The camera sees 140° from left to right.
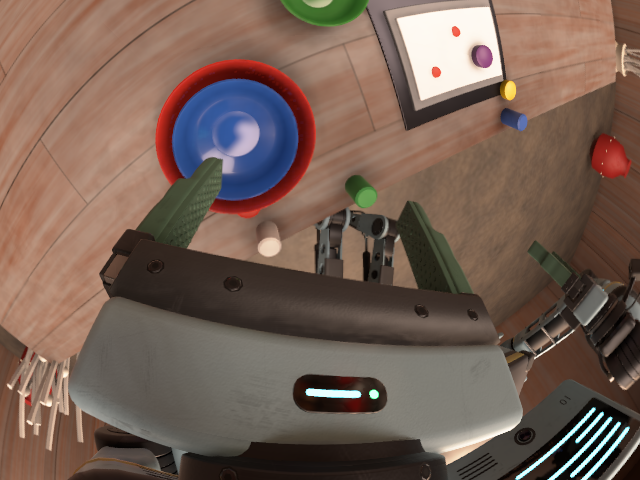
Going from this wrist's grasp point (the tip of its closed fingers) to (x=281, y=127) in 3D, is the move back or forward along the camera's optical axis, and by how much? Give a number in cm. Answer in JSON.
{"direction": "forward", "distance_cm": 15.0}

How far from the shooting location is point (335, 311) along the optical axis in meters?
0.061

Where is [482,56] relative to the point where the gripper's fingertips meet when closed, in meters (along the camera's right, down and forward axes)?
(0.256, -0.258, 0.130)

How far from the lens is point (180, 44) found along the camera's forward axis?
8.75 inches

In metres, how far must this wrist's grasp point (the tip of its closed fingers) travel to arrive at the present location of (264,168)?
0.201

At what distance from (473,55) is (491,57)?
3.4cm

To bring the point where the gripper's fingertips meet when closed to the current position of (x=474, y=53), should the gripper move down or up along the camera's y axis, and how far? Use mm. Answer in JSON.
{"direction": "up", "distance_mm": 263}

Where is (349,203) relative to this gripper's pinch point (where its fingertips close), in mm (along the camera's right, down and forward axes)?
(52, -33, 280)

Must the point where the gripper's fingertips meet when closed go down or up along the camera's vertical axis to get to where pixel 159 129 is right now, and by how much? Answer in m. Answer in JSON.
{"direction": "up", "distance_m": 0.095}

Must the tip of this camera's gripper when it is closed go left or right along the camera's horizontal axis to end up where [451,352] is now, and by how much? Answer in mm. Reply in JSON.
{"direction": "right", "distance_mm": 37}

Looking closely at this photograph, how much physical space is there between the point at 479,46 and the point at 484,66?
34mm

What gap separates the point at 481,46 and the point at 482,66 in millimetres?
34

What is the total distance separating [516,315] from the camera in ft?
11.743

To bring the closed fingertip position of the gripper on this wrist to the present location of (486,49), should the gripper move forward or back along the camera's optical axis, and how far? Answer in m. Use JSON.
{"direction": "forward", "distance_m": 0.122}

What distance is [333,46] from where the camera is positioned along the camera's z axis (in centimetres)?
27.5

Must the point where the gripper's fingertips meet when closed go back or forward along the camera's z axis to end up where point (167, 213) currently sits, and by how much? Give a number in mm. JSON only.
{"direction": "back", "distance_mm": 62}

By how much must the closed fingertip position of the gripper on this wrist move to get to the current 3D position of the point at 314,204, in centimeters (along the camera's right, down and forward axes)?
(-0.6, -2.9, 26.3)

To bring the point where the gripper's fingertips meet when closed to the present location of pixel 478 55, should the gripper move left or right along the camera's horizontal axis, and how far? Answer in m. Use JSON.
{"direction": "right", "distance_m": 0.248}

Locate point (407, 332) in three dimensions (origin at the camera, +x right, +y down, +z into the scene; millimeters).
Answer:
(22, 23, 60)

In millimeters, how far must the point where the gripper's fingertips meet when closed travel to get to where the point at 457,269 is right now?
88
